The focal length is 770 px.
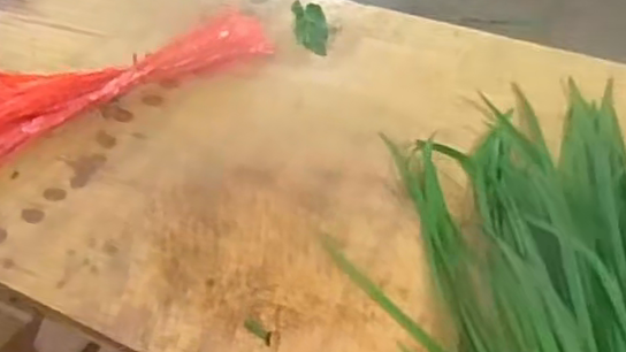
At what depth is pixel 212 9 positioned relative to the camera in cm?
80.4

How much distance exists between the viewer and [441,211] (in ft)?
1.868

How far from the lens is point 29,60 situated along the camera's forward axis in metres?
0.744

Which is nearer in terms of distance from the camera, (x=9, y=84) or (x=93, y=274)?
(x=93, y=274)

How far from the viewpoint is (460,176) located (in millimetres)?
606

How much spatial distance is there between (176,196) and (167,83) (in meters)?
0.158

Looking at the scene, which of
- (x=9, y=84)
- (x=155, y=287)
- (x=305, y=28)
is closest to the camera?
(x=155, y=287)

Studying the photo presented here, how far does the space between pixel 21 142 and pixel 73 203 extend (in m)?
0.087

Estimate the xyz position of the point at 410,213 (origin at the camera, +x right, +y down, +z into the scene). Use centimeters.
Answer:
(7.2, 2.8, 57.6)

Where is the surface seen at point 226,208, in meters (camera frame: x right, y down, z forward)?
(-0.067, 0.025, 0.591)

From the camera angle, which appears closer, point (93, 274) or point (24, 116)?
point (93, 274)

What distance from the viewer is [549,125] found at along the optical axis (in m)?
0.646

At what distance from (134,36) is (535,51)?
0.402m

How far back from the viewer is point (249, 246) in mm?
564

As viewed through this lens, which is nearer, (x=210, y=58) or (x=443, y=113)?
(x=443, y=113)

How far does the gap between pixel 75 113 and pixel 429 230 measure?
0.327 m

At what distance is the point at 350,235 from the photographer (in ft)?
1.863

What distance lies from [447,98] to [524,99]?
66 mm

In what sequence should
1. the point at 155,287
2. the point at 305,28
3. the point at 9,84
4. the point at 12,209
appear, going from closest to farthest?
1. the point at 155,287
2. the point at 12,209
3. the point at 9,84
4. the point at 305,28

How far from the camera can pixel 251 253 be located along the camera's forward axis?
0.559 metres

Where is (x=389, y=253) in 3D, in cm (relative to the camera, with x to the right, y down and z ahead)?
(5.4, 5.5, 55.4)

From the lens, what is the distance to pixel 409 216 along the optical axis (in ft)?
1.883

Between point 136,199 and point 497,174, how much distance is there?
0.282m
